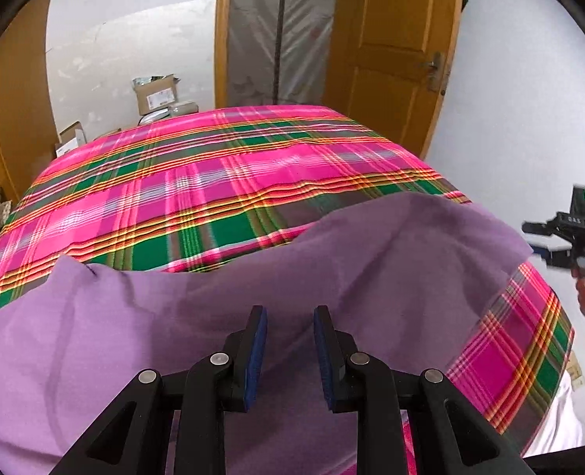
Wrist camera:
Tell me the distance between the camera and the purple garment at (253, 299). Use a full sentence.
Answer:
By my estimate, the purple garment at (253, 299) is 139 millimeters from the camera.
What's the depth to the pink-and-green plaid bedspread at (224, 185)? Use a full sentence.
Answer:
The distance from the camera to the pink-and-green plaid bedspread at (224, 185) is 259 millimeters.
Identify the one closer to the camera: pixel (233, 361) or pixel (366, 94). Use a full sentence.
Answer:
Measured from the camera, the closer of pixel (233, 361) and pixel (366, 94) is pixel (233, 361).
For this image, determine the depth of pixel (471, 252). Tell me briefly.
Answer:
The depth at pixel (471, 252) is 174 millimeters.
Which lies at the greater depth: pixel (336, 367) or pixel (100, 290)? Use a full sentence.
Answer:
As for pixel (336, 367) and pixel (100, 290), the farther away is pixel (100, 290).
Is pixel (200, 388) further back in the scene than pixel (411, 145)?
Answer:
No
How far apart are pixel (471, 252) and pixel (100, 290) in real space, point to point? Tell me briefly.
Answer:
Going straight from pixel (471, 252) to pixel (100, 290) covers 300 millimeters.
